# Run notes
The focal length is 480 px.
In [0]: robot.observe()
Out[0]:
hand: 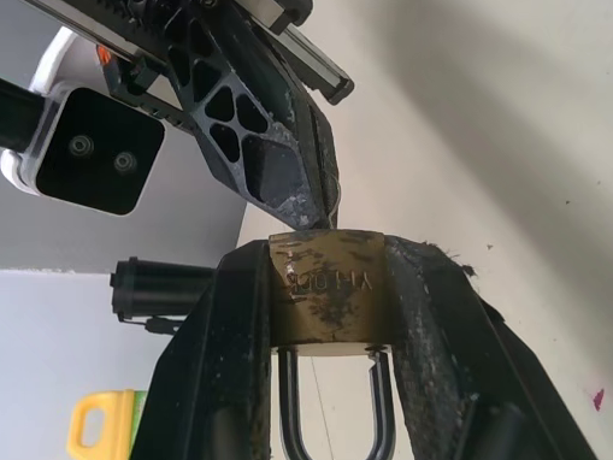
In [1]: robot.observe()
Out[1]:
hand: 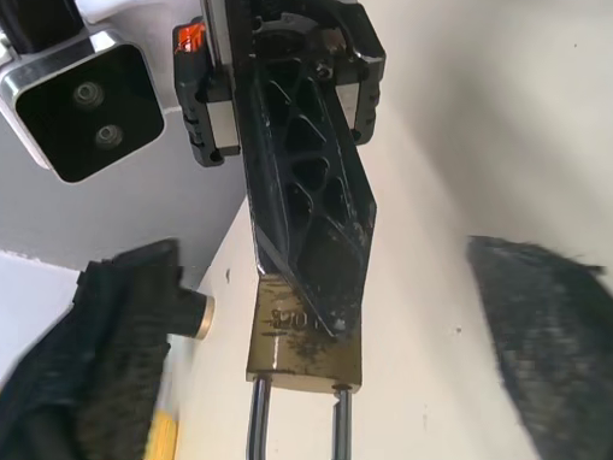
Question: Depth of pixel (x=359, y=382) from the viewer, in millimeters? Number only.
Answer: 101

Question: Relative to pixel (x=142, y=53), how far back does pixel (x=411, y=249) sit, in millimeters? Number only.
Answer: 152

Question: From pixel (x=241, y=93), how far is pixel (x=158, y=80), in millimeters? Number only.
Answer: 51

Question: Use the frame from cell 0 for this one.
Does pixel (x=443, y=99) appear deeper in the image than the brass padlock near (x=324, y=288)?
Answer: yes

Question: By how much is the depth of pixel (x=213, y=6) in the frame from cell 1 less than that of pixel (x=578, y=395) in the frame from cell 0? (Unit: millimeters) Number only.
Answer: 54

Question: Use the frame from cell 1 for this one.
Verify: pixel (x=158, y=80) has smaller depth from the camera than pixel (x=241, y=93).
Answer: no

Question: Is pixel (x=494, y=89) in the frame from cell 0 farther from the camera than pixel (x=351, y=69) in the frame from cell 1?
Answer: yes

